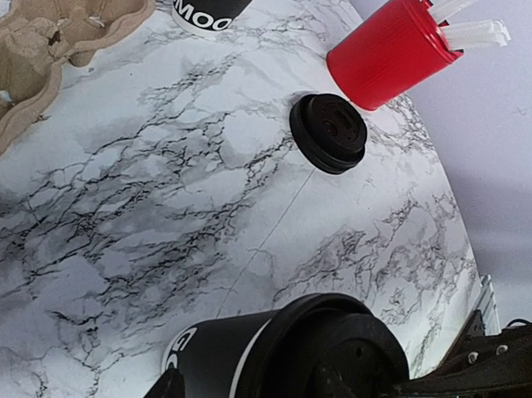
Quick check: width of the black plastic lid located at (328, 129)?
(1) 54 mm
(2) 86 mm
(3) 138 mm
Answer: (2) 86 mm
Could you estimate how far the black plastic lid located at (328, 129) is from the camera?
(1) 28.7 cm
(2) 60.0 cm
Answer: (1) 28.7 cm
